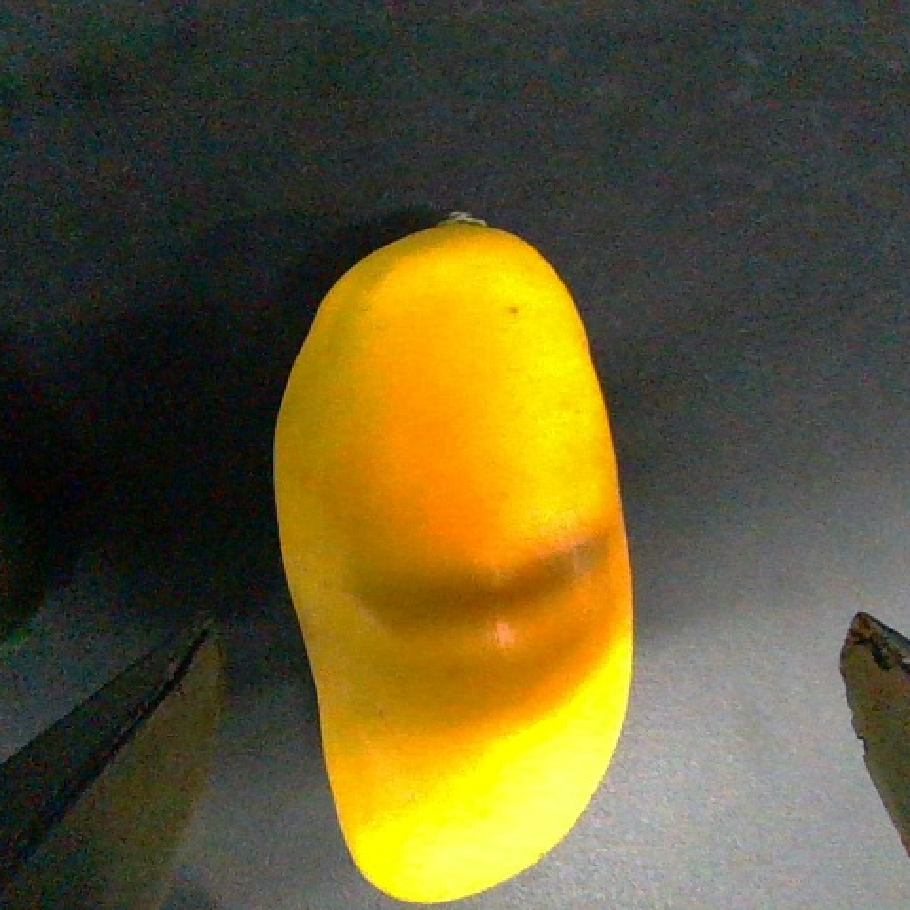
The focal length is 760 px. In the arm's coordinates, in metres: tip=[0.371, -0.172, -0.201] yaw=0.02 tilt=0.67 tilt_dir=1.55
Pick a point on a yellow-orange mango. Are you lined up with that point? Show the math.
Yellow-orange mango: at (454, 571)
Going straight down, the gripper lands at: (504, 627)
Offset right in the image: about -0.008 m
Offset up in the image: about 0.008 m
Image right, in the arm's axes = (cos(yaw), sin(yaw)) = (cos(0.02), sin(0.02)) = (1.000, 0.020)
Image up, in the arm's axes = (-sin(yaw), cos(yaw)) = (-0.020, 1.000)
Move = offset right * image right + offset up * image up = -0.008 * (1.000, 0.020) + 0.008 * (-0.020, 1.000) = (-0.008, 0.008) m
New position = tip + move = (0.371, -0.172) + (-0.008, 0.008) = (0.363, -0.164) m
Distance to move = sqrt((-0.008)^2 + 0.008^2) = 0.011 m
Lined up (within 0.02 m)? 0.011 < 0.02, so yes
